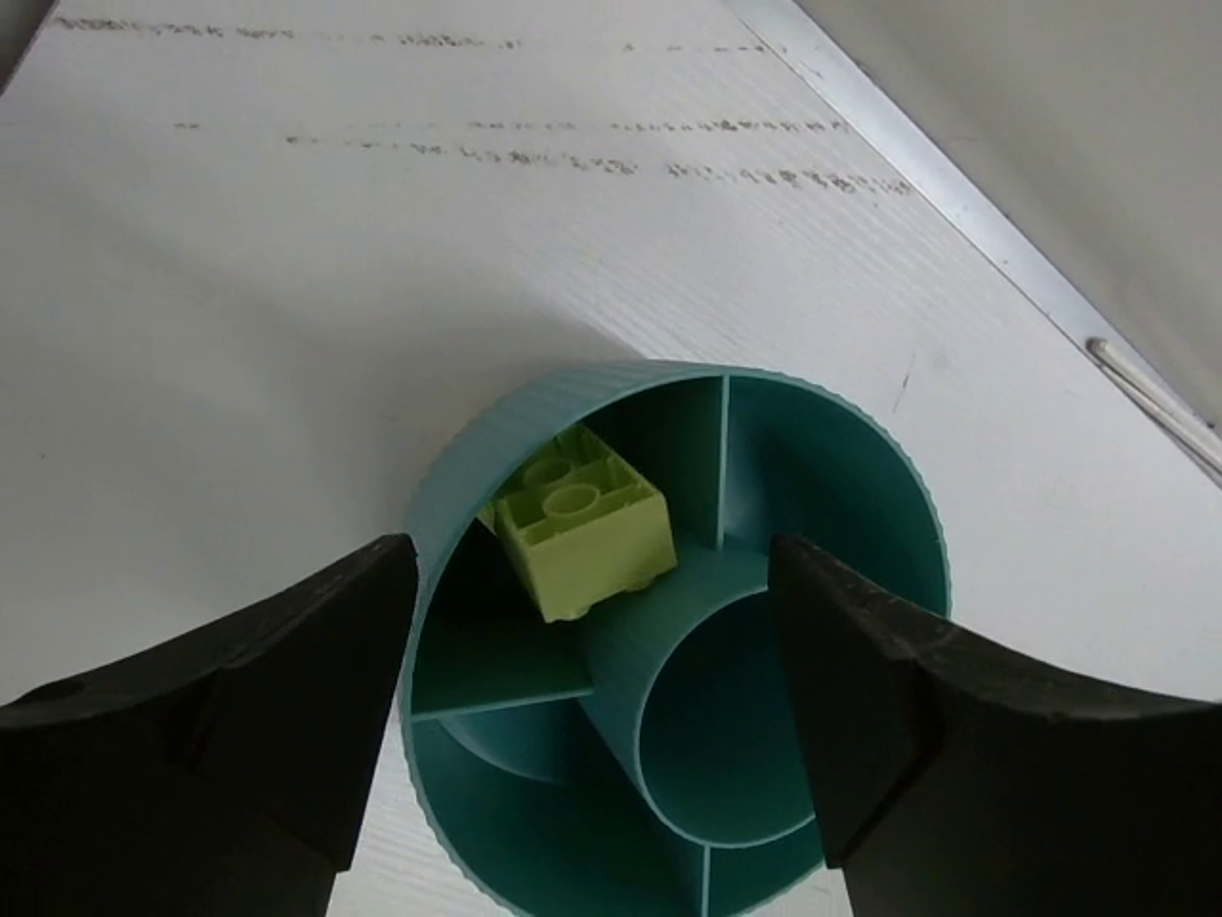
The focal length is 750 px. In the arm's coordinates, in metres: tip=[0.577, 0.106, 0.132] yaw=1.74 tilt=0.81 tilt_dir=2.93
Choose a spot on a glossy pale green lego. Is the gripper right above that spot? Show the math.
Glossy pale green lego: at (583, 524)
Where the gripper would land: (564, 534)
Gap right in the picture ≈ 0.004 m
Gap up in the picture ≈ 0.002 m
Picture right, in the arm's axes = (cos(yaw), sin(yaw)) = (cos(1.74), sin(1.74)) = (-0.168, 0.986)
Picture up, in the arm's axes = (-sin(yaw), cos(yaw)) = (-0.986, -0.168)
Move = gap right · picture right + gap up · picture up = 0.004 · (-0.168, 0.986) + 0.002 · (-0.986, -0.168) = (-0.003, 0.004) m
Target = tip + move = (0.577, 0.106) + (-0.003, 0.004) = (0.574, 0.110) m
Distance to move = √((-0.003)² + 0.004²) = 0.005 m
Lined up (within 0.02 m)? 0.005 < 0.02, so yes
